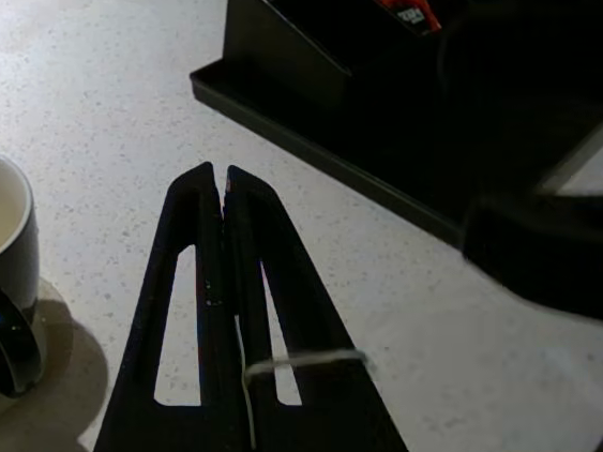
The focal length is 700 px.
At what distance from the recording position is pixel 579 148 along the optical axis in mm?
528

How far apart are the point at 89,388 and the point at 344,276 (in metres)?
0.159

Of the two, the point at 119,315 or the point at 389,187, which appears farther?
the point at 389,187

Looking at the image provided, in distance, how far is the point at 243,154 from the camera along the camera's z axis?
0.484 metres

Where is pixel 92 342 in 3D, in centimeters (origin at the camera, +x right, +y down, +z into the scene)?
(-11.0, 6.1, 35.5)

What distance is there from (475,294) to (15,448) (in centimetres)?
26.1

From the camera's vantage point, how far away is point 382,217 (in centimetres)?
45.4

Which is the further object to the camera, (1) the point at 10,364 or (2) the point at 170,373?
(2) the point at 170,373

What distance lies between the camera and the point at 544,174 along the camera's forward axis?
493 millimetres

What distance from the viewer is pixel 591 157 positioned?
52.3 centimetres

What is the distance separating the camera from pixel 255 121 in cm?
49.6

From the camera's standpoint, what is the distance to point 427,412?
13.93 inches

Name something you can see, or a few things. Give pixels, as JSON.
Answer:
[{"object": "thin white string", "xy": [305, 360]}]

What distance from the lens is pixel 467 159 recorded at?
49.4 cm

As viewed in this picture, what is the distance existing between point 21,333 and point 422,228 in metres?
0.265

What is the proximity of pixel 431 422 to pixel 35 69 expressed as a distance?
1.308ft

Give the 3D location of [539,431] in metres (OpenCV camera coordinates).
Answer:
(0.110, 0.097, 0.355)

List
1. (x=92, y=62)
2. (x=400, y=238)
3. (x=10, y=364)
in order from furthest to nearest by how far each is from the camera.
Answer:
(x=92, y=62)
(x=400, y=238)
(x=10, y=364)
